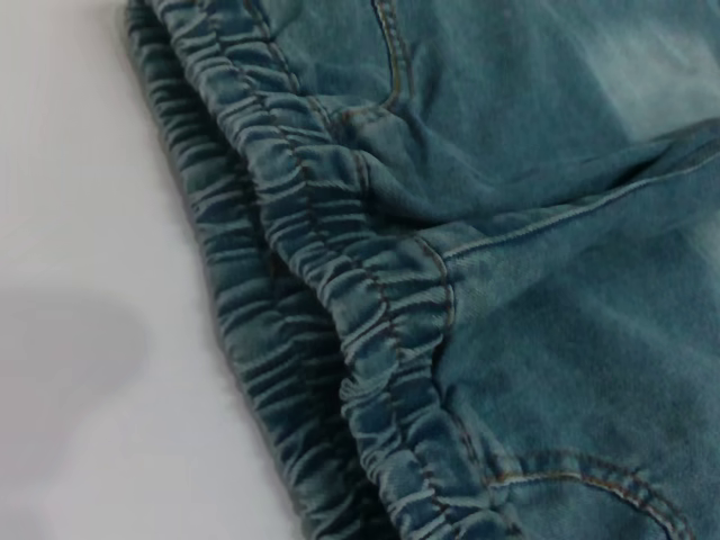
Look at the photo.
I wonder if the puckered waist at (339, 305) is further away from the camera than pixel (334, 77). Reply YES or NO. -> NO
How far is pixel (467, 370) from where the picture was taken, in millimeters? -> 244 mm
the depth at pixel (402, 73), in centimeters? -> 29.5 cm
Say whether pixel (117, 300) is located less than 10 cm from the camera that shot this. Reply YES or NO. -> NO
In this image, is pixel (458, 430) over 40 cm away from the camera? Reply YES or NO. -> NO
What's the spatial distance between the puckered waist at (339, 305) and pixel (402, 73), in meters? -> 0.134 m
